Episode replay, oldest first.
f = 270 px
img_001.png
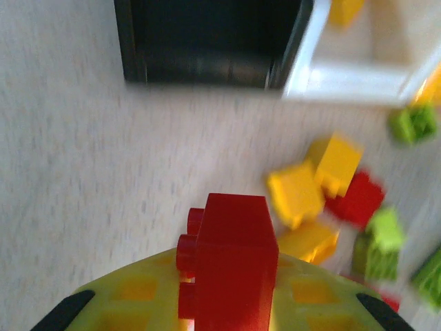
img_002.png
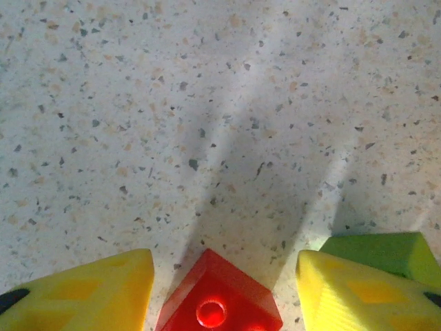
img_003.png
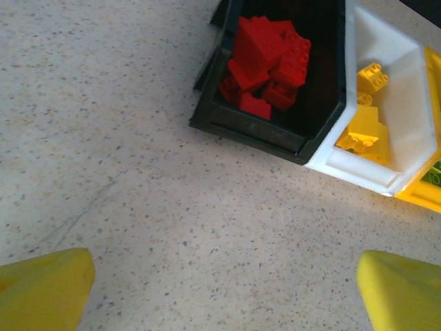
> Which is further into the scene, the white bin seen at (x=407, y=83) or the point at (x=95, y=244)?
The white bin seen at (x=407, y=83) is deeper.
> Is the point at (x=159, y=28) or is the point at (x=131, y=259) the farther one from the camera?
I think the point at (x=159, y=28).
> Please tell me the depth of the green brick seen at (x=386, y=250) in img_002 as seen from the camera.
It's about 81 millimetres away.
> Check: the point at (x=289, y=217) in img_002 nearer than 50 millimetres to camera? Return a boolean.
false
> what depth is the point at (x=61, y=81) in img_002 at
That's 96 millimetres.
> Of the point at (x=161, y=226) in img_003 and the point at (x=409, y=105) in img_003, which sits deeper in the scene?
The point at (x=409, y=105) in img_003.
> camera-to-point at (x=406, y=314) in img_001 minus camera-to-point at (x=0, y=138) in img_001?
The point at (x=406, y=314) in img_001 is 60 millimetres farther back.
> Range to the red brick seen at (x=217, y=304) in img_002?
Looks like 84 millimetres.
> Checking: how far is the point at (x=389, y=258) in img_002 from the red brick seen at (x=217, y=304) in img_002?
The distance is about 53 millimetres.
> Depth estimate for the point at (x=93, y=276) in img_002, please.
71 millimetres.
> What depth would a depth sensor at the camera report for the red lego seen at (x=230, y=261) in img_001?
It's about 69 millimetres away.
